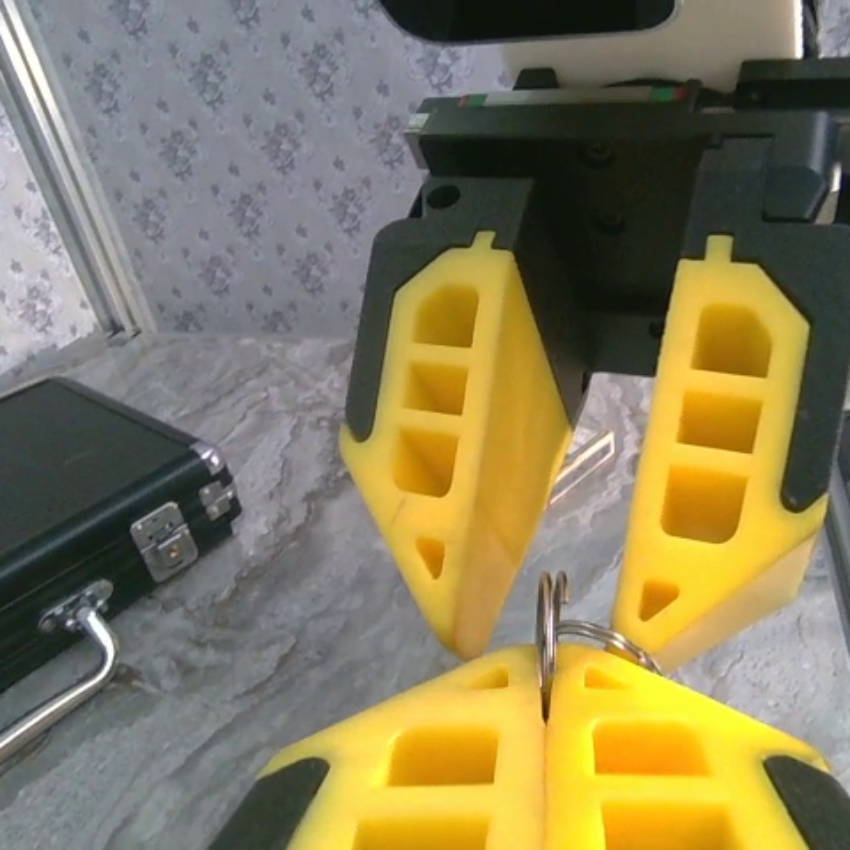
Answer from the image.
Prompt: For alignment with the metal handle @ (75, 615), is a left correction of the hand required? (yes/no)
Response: yes

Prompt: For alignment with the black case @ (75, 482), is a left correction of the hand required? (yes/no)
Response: yes

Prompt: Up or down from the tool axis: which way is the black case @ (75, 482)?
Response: down

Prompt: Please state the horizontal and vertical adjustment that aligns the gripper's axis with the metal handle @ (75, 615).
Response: left: 23.0 centimetres; down: 16.0 centimetres

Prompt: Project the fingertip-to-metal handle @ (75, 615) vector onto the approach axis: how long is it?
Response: around 19.6 centimetres

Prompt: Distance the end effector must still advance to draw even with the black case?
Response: around 25.4 centimetres

